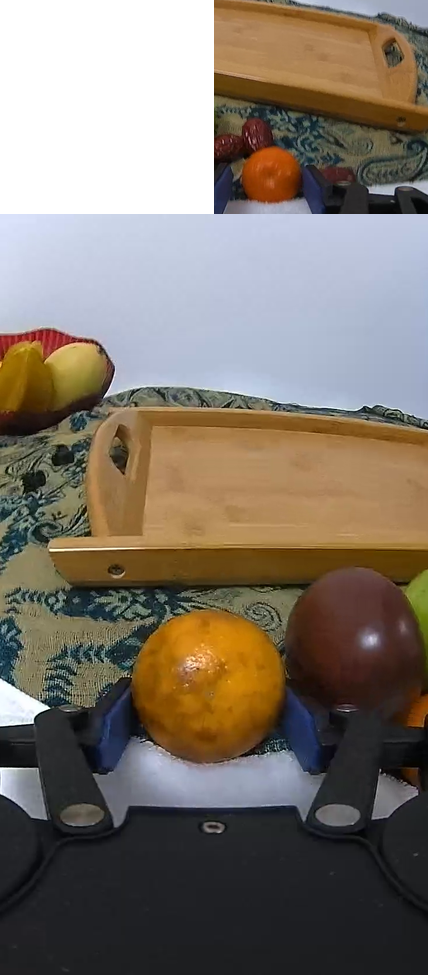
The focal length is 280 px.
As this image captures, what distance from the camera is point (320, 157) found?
0.672 feet

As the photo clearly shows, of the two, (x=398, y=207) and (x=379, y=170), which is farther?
(x=379, y=170)

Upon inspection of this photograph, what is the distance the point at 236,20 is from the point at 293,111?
21.7 cm

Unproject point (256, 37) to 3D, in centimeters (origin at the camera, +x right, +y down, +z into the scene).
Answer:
(-7.9, -8.7, 34.1)

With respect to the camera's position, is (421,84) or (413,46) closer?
(421,84)

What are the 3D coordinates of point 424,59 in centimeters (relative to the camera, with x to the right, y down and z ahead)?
(16.3, -7.1, 41.5)

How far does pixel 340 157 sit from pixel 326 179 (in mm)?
95

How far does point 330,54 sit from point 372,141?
0.14 m

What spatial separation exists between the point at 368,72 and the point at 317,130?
0.380 feet

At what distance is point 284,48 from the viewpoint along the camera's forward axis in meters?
0.32

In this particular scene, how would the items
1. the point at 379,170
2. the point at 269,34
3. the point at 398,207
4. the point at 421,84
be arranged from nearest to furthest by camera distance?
the point at 398,207 < the point at 379,170 < the point at 421,84 < the point at 269,34

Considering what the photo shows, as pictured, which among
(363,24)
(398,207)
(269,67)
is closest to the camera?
(398,207)

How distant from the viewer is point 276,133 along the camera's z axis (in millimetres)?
215

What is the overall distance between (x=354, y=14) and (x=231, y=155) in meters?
0.58

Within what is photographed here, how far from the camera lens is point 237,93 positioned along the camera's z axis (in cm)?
23.3

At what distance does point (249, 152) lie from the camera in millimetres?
187

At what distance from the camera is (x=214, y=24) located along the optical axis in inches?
14.31

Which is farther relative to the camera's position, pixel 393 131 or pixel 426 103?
pixel 426 103

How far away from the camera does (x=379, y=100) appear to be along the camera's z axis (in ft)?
0.74

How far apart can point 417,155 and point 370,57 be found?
163 millimetres

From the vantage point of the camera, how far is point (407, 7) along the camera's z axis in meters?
0.74

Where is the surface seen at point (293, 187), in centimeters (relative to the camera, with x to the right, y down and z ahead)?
(-1.5, 4.6, 15.8)

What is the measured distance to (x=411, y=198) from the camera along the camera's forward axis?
3.41 inches
